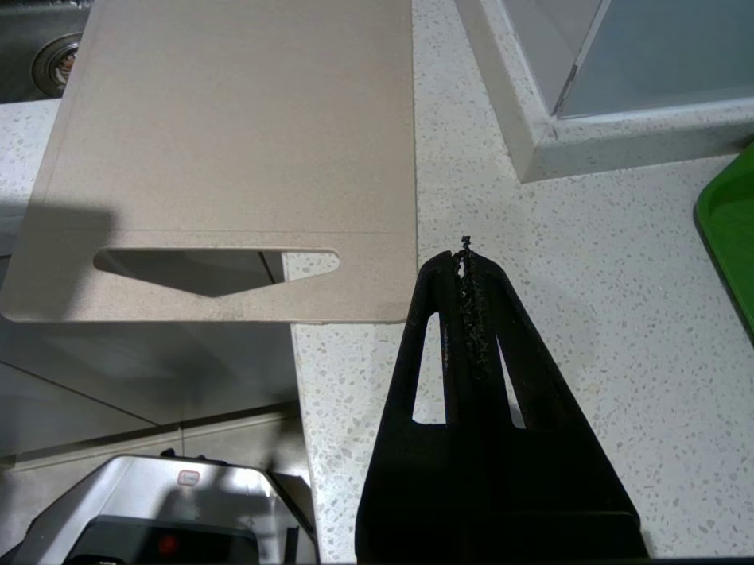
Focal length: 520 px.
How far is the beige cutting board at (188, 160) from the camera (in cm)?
33.9
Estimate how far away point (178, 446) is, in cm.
109.1
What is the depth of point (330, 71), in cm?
38.1
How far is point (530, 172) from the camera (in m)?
0.356
